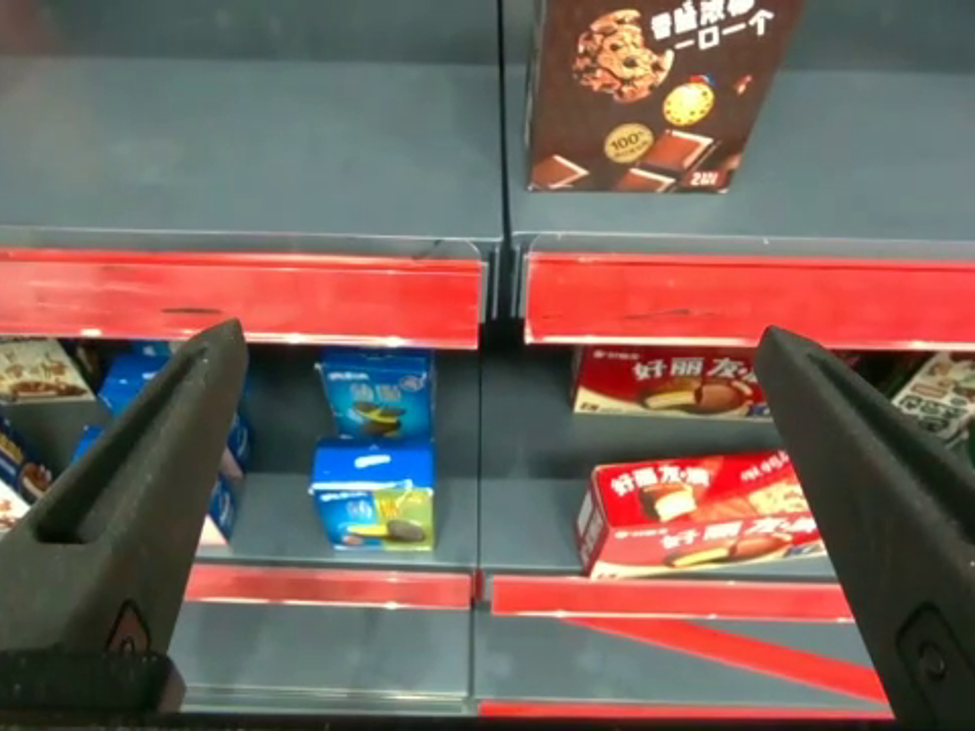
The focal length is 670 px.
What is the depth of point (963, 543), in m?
0.076
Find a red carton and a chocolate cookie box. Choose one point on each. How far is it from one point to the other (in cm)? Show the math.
Red carton: pixel (701, 510), depth ≈ 52.1 cm
Chocolate cookie box: pixel (653, 70), depth ≈ 25.4 cm
Offset in the image plane ≈ 26.0 cm
Depth offset = 52.1 - 25.4 = 26.7 cm
Straight-line distance = √(offset in the image plane² + depth offset²) = √(26.0² + 26.7²) = 37.3 cm
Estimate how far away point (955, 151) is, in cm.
31.3
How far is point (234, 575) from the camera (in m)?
0.604
